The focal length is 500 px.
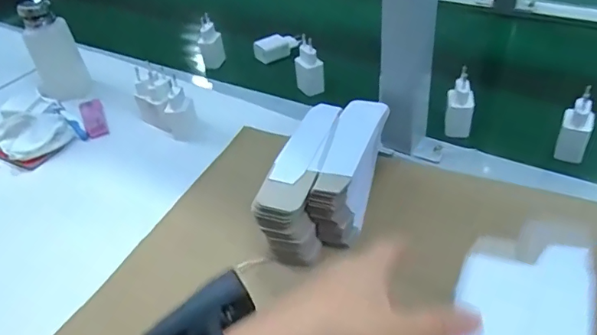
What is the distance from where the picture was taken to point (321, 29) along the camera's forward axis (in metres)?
1.95

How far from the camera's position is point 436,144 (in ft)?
1.86

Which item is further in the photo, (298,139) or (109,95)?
(109,95)

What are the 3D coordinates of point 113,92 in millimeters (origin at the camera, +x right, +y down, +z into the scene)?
(-253, -103, 680)

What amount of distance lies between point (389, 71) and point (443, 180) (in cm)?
16.0

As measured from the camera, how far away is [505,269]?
33.2 centimetres

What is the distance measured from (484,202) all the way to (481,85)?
42.8cm

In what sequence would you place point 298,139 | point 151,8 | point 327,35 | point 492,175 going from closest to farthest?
point 298,139 → point 492,175 → point 151,8 → point 327,35

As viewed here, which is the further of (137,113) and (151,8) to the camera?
(151,8)

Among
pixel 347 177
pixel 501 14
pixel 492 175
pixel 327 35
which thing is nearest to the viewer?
pixel 347 177

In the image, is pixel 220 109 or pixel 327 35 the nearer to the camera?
pixel 220 109

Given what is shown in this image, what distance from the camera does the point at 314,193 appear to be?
1.403ft

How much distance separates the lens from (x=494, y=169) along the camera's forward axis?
0.54m

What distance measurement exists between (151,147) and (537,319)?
1.591 feet

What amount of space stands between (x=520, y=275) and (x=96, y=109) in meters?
0.57

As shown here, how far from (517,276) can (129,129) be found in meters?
0.50

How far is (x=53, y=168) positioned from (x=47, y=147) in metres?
0.03

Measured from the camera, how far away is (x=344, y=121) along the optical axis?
0.50m

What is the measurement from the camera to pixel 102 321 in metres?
0.43

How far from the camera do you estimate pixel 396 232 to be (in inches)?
23.90

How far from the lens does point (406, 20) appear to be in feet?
1.62

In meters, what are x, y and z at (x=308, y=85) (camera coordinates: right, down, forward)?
(0.015, -0.116, 0.704)

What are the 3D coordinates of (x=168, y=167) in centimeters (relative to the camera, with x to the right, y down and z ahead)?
(-16.7, 0.0, 63.9)
